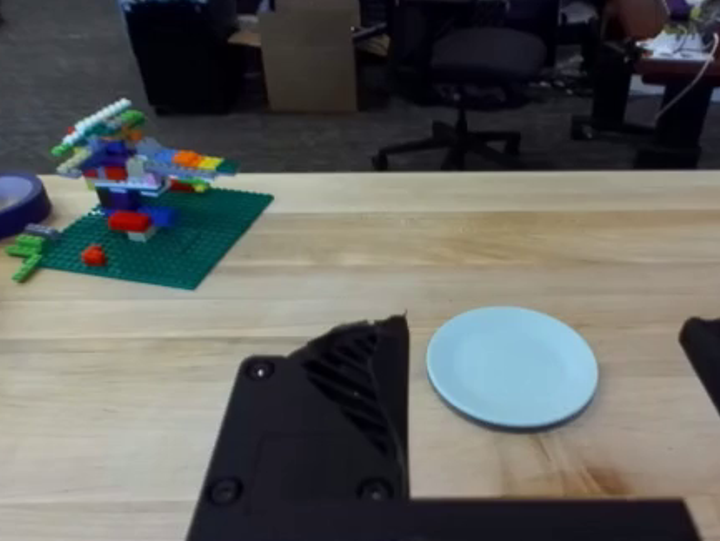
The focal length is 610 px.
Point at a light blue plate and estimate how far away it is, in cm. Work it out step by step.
Position in the image: (511, 362)
Edges: (428, 367), (596, 367)
Size in pixels = 596 - 428 = 168 px
Actual size ~ 11.3 cm
Depth = focal length * actual size / size in pixels = 610 * 11.3 / 168 = 41.0 cm
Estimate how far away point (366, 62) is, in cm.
343.7
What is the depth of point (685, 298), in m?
0.48
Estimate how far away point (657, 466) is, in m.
0.35
